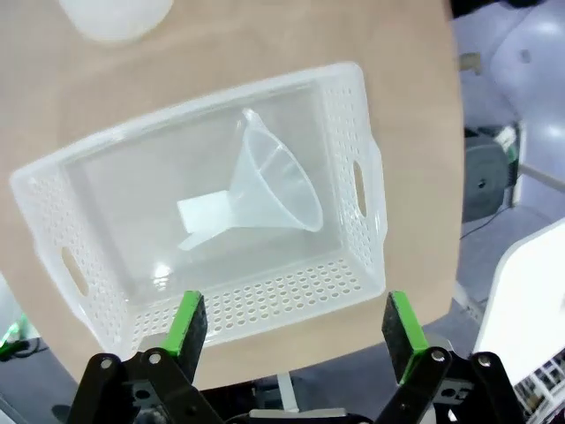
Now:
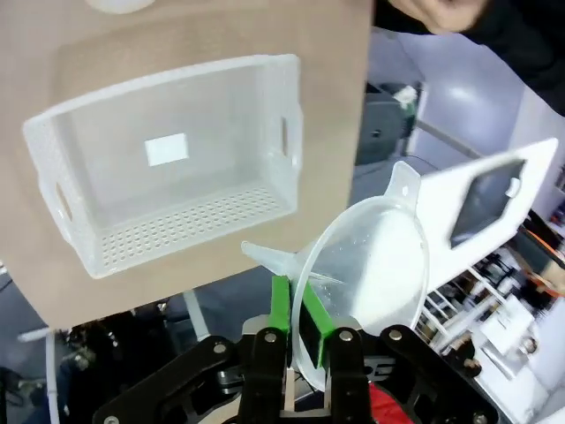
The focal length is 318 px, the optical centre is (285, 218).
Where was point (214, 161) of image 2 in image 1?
[272, 226]
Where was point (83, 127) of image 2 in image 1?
[100, 184]
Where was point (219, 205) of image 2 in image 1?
[281, 284]
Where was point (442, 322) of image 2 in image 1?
[549, 388]
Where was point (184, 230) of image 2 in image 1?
[231, 317]
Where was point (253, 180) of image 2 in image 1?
[328, 250]
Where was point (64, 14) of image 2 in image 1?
[66, 52]
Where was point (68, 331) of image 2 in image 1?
hidden
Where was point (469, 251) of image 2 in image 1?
out of view
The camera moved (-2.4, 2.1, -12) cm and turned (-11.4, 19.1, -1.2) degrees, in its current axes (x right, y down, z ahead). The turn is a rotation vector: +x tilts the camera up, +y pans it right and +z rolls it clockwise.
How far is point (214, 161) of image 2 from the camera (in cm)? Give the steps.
Match in image 1: (272, 226)
Lens distortion: small
Corrected for the turn = (272, 226) rotated by (11.4, -19.1, 1.2) degrees = (159, 158)
Disparity in x = 159 - 214 = -55 px
Pixels from centre = 159 - 285 = -126 px
Depth = (focal length * move right - pixels from centre * move ahead) / disparity = (318 * (-2.4) - (-126) * (-12)) / (-55) = (-763.2 - 1512) / (-55) = -2275.2 / (-55) = 41.4 cm
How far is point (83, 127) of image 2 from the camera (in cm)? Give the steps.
Match in image 1: (100, 184)
Lens distortion: too large to triangulate
Estimated depth ≈ 30.9 cm
